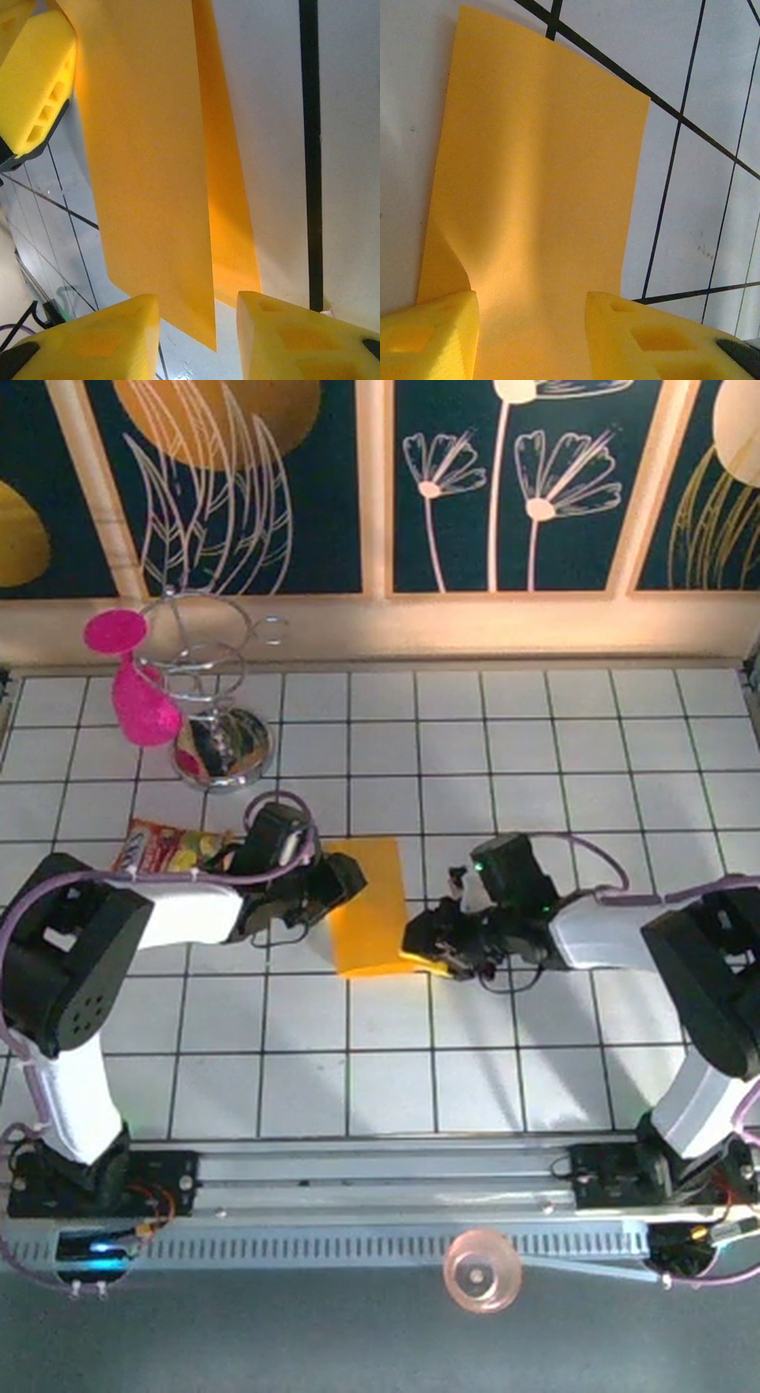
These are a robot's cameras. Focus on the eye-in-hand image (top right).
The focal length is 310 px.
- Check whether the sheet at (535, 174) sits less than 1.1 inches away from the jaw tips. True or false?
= false
